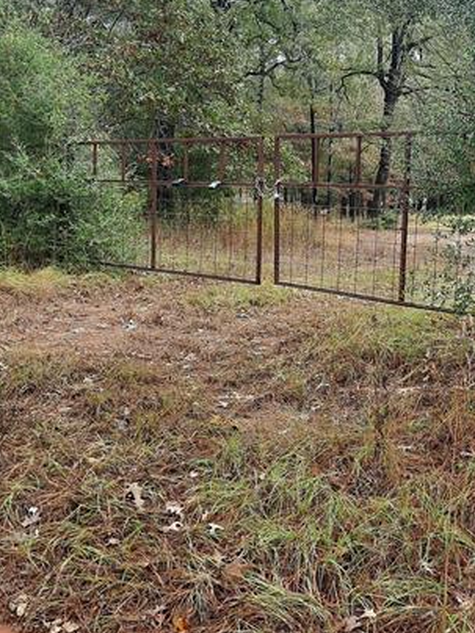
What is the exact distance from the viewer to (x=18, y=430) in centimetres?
342

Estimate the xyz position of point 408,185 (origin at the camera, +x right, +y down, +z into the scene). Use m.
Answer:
(1.14, -0.88, 4.43)

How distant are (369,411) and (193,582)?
1430 millimetres

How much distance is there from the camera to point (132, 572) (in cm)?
246

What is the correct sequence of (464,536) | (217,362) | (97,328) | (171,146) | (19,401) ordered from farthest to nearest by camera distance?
(171,146) > (97,328) > (217,362) > (19,401) > (464,536)

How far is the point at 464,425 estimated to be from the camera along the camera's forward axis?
312 centimetres

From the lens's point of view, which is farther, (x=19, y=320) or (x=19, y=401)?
(x=19, y=320)

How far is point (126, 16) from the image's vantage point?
10662 mm

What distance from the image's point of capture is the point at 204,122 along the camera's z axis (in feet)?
35.3

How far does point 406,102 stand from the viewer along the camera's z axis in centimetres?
1582

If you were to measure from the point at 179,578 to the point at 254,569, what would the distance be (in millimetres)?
260

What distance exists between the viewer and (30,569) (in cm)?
255

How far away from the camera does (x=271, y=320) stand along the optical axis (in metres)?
5.48

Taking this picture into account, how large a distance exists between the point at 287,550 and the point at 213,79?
9379mm

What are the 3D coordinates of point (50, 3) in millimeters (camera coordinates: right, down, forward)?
(-2909, -4913, 10686)

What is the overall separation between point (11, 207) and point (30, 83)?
4.21 feet

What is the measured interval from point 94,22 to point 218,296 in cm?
669

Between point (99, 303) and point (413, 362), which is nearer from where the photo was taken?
point (413, 362)

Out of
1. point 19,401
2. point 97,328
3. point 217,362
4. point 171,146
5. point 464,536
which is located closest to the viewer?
point 464,536

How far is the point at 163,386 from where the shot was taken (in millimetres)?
3919

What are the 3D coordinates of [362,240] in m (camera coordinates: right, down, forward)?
(1.76, -1.07, 9.34)

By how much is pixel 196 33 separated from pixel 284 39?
4.09 meters

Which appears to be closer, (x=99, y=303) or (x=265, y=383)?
(x=265, y=383)
